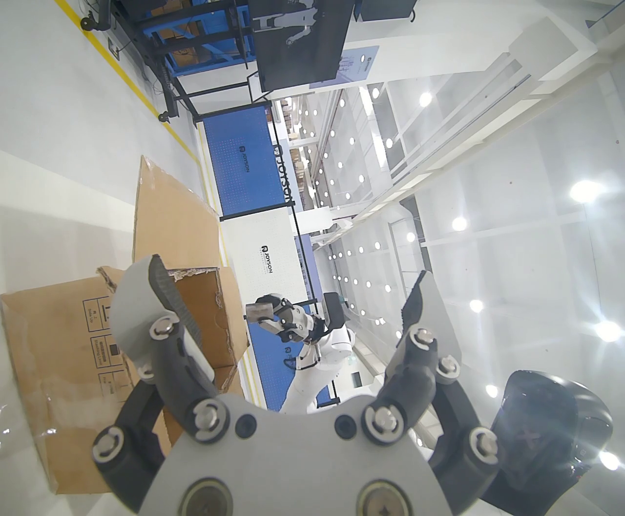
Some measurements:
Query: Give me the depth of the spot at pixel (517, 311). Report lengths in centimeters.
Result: 400.5 cm
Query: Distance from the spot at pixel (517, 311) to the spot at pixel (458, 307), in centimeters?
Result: 97.1 cm
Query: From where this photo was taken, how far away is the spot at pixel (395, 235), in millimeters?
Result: 6046 mm
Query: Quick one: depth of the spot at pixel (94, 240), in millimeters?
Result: 378 mm
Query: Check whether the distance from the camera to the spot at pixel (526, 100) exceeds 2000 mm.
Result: Yes
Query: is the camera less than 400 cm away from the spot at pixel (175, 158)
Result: Yes
